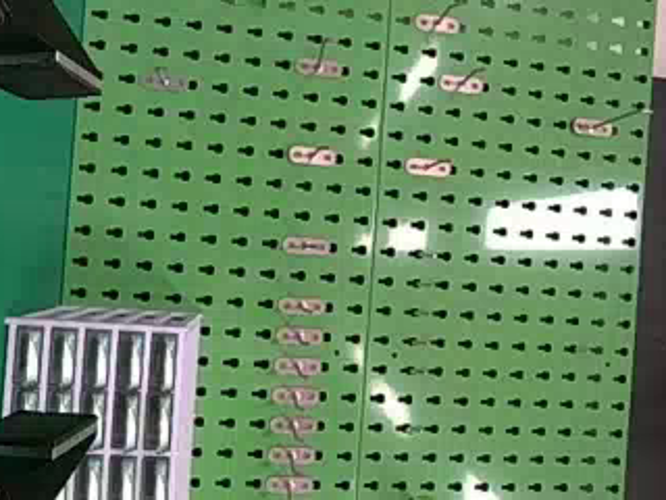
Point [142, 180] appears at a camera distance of 70.8 centimetres.
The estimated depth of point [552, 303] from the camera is 81.3 centimetres.
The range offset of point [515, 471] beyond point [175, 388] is 23.5 centimetres.
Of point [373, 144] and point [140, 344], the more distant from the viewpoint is point [373, 144].
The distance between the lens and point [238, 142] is 73.2 centimetres.
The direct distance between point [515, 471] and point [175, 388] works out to 61.2 centimetres.
